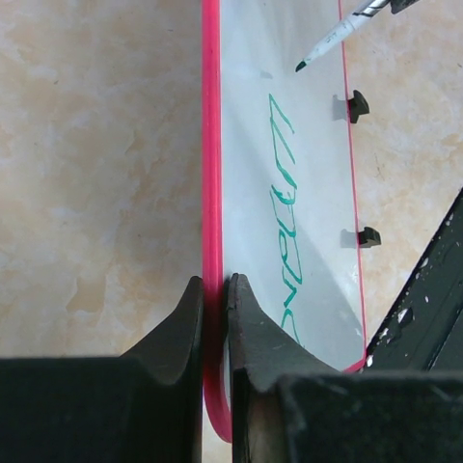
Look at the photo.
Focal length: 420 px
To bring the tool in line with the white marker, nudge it right.
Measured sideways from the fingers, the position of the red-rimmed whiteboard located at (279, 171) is 3.1 centimeters right.
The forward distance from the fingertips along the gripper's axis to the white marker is 14.2 centimeters.
